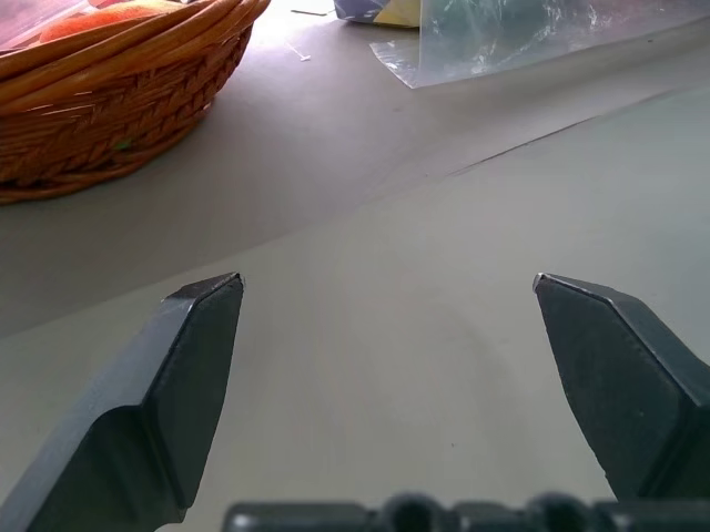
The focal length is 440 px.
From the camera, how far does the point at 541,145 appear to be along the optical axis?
0.226 metres

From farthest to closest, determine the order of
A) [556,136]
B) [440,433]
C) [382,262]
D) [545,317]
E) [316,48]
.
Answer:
[316,48], [556,136], [382,262], [440,433], [545,317]

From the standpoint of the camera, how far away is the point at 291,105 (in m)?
0.266

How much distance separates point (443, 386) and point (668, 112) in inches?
8.48

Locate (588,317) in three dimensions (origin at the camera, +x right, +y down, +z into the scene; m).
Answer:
(0.044, 0.009, 0.082)

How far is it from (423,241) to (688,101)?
19.0cm

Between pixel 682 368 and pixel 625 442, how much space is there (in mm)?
17

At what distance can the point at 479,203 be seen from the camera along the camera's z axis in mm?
199

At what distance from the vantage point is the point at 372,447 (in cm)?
12.7

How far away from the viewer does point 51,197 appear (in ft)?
0.678

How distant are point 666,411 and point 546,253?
0.396 ft

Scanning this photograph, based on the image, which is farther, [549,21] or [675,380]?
[549,21]

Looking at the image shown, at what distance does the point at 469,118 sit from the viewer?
0.247m

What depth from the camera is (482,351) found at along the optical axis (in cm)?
14.6

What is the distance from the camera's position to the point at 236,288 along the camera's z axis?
0.098 meters

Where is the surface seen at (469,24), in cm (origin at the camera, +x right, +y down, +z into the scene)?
(6.9, -14.5, 25.9)

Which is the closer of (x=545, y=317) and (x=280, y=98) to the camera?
(x=545, y=317)

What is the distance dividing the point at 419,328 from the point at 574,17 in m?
0.248

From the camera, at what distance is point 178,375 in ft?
0.215

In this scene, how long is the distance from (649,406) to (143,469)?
0.249ft

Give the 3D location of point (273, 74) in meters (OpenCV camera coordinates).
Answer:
(-0.055, -0.131, 0.295)

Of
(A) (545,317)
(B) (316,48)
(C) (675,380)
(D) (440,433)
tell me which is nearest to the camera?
(C) (675,380)

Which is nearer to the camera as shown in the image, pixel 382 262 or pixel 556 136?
pixel 382 262
